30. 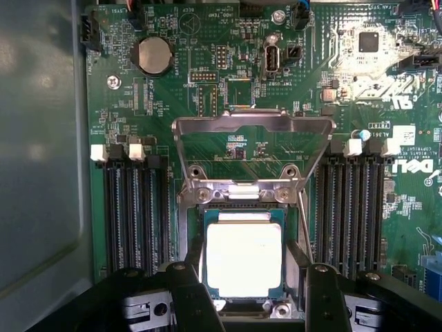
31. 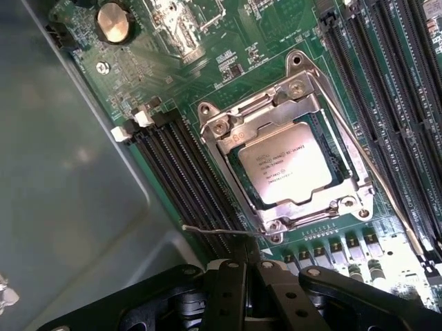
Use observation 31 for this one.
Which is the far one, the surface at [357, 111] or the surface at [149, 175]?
The surface at [149, 175]
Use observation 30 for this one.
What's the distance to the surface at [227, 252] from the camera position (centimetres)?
15.4 cm
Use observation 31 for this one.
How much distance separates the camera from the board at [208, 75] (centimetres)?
15.1 cm
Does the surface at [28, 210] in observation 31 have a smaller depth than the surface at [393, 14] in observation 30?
Yes
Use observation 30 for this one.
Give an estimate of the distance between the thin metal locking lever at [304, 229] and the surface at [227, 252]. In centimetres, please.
4.5 cm
